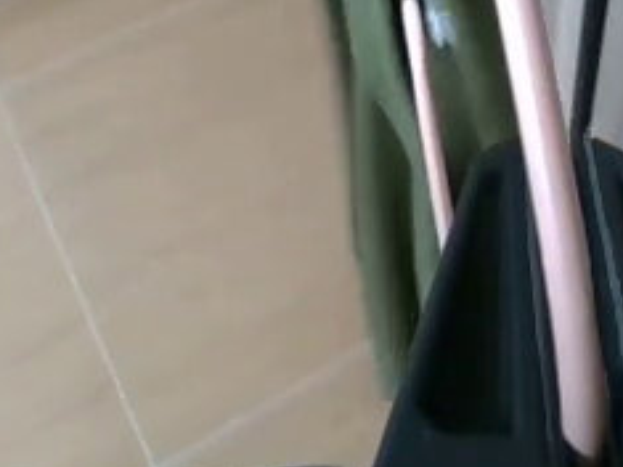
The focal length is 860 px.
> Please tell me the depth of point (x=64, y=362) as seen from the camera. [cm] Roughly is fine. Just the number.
135
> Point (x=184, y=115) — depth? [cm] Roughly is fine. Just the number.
154
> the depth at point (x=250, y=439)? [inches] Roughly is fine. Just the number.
48
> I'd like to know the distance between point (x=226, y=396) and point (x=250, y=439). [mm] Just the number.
75
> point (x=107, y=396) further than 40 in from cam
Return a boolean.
true
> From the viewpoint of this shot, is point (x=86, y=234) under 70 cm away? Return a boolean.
false
